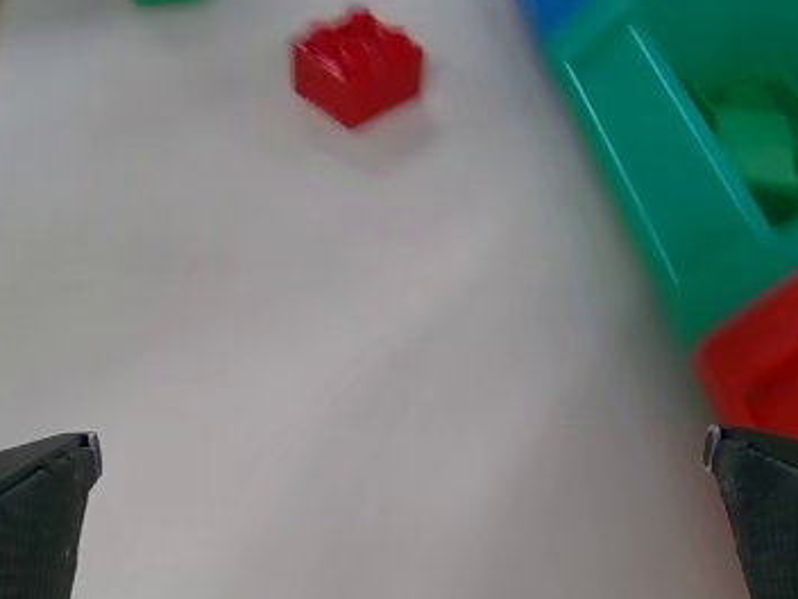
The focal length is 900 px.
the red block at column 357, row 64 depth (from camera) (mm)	283
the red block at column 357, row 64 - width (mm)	41
